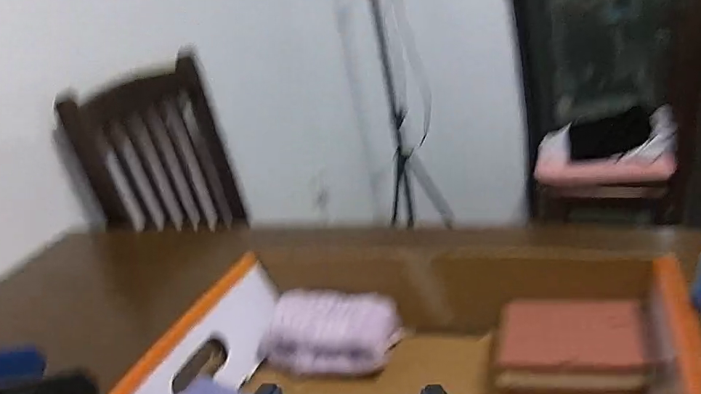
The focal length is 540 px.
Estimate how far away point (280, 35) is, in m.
1.465
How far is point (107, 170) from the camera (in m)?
0.854
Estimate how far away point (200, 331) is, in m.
0.382
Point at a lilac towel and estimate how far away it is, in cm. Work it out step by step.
Position in the image: (319, 334)
Endpoints: (267, 331), (399, 335)
Span in the image = sqrt((399 - 267)^2 + (335 - 331)^2) = 132 px
Actual span: about 10.0 cm
Depth = focal length * actual span / span in the image = 540 * 10.0 / 132 = 40.9 cm
